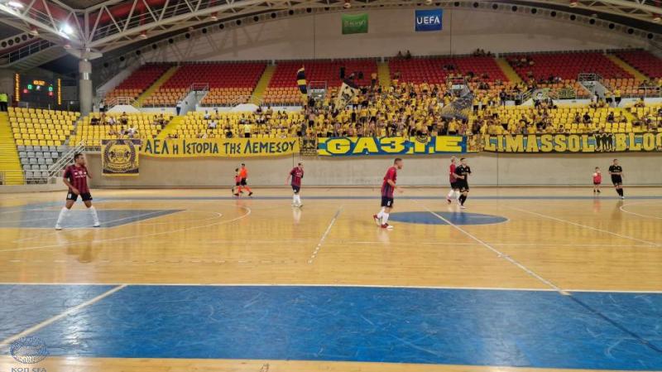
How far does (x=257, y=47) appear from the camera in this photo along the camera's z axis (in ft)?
156

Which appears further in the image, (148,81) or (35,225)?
(148,81)

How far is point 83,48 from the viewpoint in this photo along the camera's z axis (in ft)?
120

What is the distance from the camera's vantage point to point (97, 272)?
23.1ft

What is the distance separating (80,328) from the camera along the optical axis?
451 cm

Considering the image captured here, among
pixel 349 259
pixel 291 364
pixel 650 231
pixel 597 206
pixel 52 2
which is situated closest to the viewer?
pixel 291 364

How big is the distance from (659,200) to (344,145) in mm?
18893

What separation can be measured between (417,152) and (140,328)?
1133 inches

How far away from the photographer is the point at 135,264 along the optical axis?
7605 millimetres

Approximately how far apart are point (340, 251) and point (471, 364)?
5.19 meters

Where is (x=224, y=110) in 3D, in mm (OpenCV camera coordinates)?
(-9157, -6485, 37906)

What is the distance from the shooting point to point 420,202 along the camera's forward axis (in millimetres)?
20125

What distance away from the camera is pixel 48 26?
32.2 meters

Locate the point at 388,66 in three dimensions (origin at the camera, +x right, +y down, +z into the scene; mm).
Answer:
(5884, -12191, 45031)

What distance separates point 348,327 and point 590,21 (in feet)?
165

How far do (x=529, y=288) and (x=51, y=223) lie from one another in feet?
44.3

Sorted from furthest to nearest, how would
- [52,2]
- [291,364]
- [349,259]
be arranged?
[52,2], [349,259], [291,364]

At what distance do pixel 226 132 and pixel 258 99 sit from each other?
6.71 m

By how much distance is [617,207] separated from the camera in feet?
56.5

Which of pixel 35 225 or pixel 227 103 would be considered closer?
pixel 35 225

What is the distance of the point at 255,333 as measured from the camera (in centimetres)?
432

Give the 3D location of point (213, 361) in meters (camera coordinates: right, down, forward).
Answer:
(-0.99, 1.49, 3.73)

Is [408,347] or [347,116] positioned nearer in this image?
[408,347]
